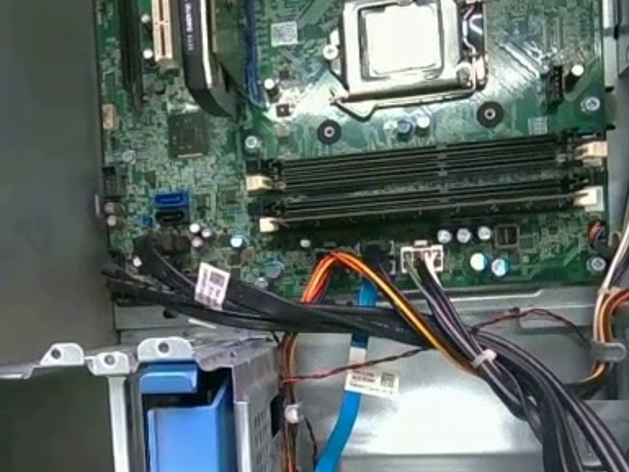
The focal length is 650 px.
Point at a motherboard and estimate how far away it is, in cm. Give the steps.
Position in the image: (316, 92)
Opposite edges: (102, 114), (606, 114)
Size in the image = 606 − 102 = 504 px
Real size ≈ 24.4 cm
Distance from the camera = focal length × real size ÷ size in the image = 650 × 24.4 ÷ 504 = 31.5 cm
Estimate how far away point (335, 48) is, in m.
0.31
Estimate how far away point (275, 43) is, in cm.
32.4
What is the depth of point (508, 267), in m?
0.30
